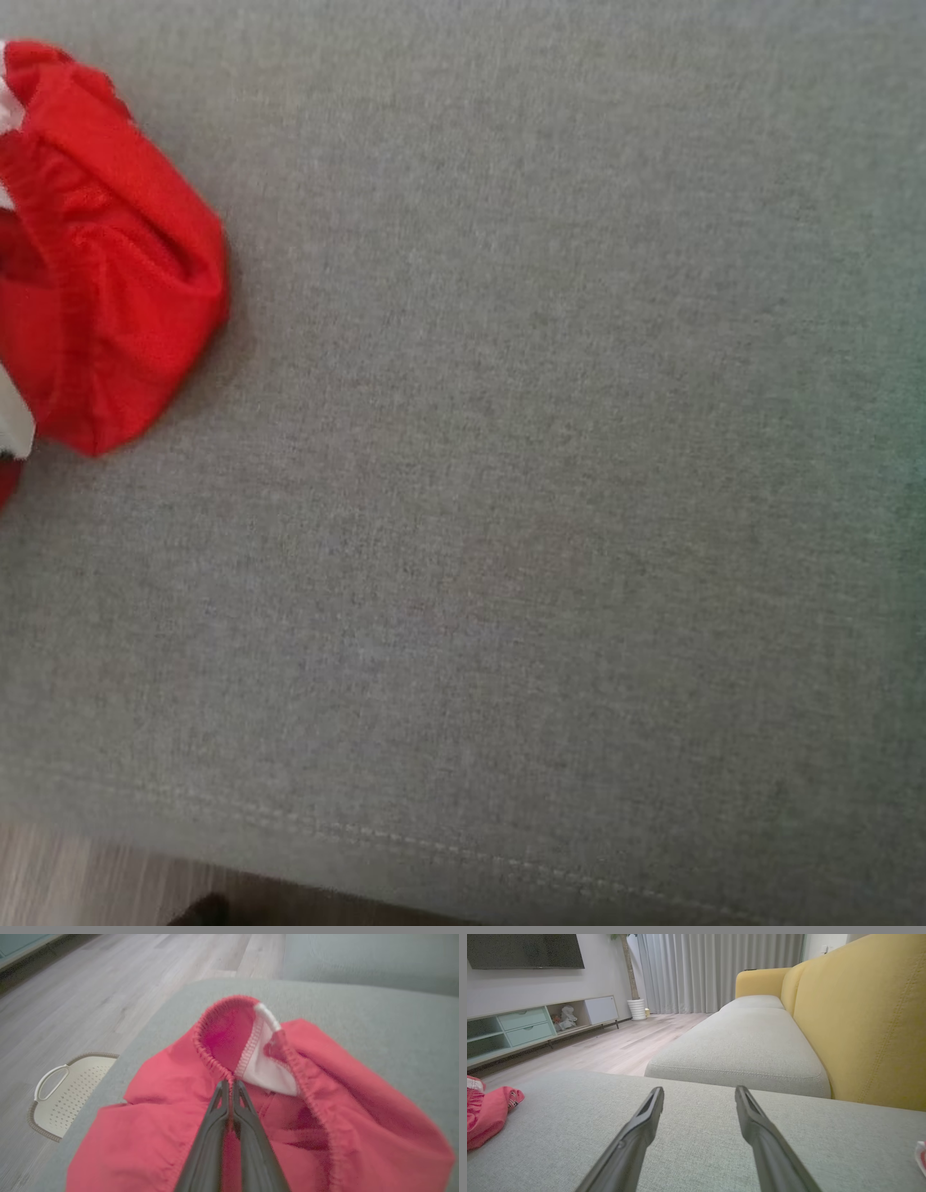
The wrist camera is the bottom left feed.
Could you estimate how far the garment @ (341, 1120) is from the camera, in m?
Depth: 0.101 m.
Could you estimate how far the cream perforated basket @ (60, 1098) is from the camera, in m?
Depth: 0.475 m.
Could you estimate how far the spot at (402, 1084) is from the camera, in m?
Depth: 0.142 m.
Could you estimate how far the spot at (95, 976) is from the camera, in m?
Depth: 1.122 m.
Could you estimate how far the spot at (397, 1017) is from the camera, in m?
Depth: 0.194 m.
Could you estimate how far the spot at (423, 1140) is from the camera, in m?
Depth: 0.095 m.
